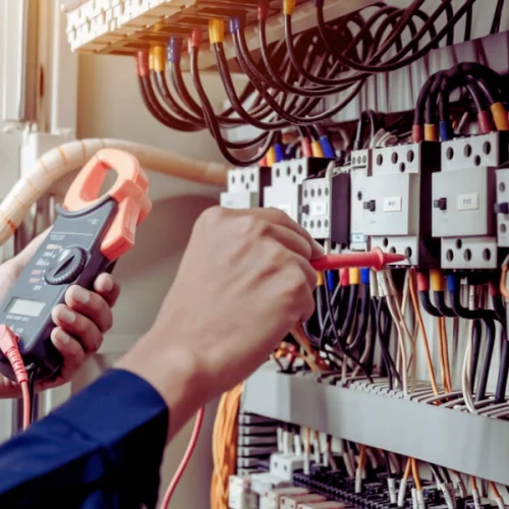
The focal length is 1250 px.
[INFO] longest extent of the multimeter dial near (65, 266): 4 cm
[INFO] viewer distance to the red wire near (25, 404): 99 cm
